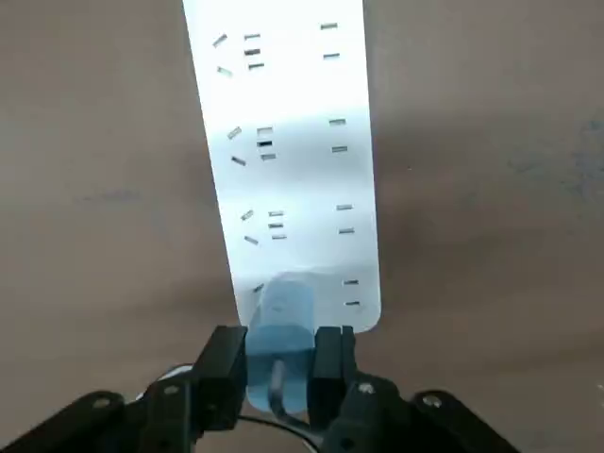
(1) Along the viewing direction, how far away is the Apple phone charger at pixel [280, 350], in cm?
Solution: 13.3cm.
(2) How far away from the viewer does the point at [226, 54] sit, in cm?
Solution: 16.9cm.
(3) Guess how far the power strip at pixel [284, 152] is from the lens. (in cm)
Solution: 17.9cm.
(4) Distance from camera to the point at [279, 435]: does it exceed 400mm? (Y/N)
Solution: N.
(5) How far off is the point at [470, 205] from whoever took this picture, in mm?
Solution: 203mm.
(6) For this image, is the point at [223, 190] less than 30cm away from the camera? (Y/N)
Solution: Y.
